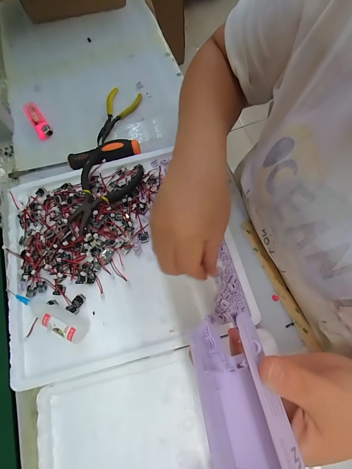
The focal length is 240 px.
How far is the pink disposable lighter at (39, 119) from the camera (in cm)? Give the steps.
Opposite edges: (27, 103), (48, 138)
Real size across the view ≈ 6.6 cm
Size in pixels = √((48 - 27)² + (138 - 103)²) = 41 px
Distance = focal length × real size / size in pixels = 240 × 6.6 / 41 = 38.6 cm
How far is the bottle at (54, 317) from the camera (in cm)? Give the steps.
Opposite edges: (9, 291), (88, 331)
Real size across the view ≈ 9.8 cm
Size in pixels = √((88 - 9)² + (331 - 291)²) = 89 px
Distance = focal length × real size / size in pixels = 240 × 9.8 / 89 = 26.4 cm
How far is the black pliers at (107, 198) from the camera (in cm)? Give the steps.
Opposite edges: (102, 155), (67, 225)
Real size across the view ≈ 10.4 cm
Size in pixels = √((102 - 67)² + (225 - 155)²) = 78 px
Distance = focal length × real size / size in pixels = 240 × 10.4 / 78 = 32.0 cm
